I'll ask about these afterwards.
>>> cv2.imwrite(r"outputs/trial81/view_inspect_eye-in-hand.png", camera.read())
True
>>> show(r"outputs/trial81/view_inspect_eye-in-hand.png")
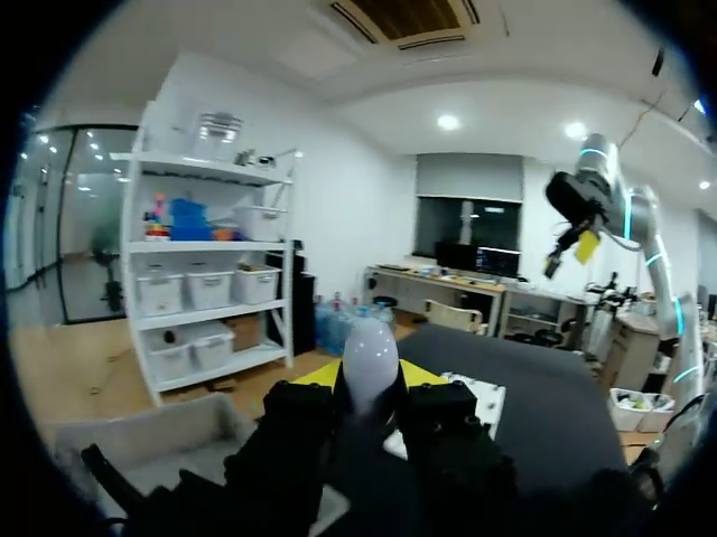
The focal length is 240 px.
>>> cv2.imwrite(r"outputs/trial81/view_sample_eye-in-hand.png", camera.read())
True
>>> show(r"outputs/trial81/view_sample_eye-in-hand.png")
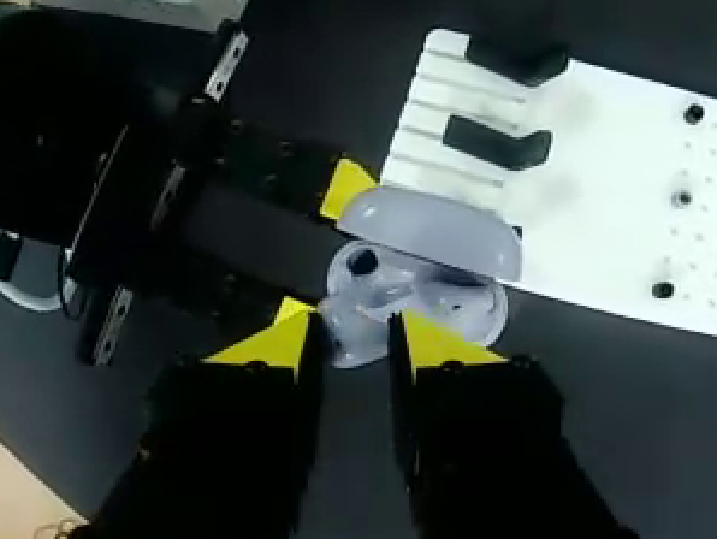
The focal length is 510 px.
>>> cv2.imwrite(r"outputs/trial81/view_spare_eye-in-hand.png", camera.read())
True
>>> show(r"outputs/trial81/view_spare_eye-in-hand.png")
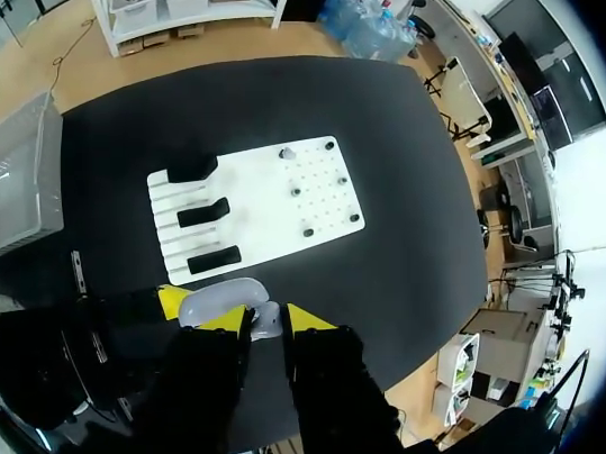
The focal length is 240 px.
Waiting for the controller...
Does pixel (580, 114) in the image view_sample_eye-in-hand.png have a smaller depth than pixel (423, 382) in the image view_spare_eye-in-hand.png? Yes
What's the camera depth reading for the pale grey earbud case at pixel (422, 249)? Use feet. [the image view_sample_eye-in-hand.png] Approx. 0.4 feet
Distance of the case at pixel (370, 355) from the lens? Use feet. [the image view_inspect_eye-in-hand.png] Approx. 0.3 feet
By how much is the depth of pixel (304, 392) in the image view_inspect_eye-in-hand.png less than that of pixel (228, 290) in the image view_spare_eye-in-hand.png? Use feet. 0.1 feet
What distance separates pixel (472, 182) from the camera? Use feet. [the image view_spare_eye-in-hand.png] Approx. 5.5 feet
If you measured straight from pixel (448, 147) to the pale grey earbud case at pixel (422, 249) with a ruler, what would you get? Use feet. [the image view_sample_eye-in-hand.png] Approx. 0.7 feet
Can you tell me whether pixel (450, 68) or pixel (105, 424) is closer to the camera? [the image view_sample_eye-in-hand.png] Pixel (450, 68)
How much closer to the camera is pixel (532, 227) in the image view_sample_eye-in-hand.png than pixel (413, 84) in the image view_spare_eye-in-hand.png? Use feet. 0.6 feet
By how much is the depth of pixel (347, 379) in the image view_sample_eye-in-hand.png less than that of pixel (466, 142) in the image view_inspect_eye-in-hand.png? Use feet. 7.0 feet
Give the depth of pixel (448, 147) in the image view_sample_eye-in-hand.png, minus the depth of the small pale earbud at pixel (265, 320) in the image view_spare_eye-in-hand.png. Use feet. 0.7 feet
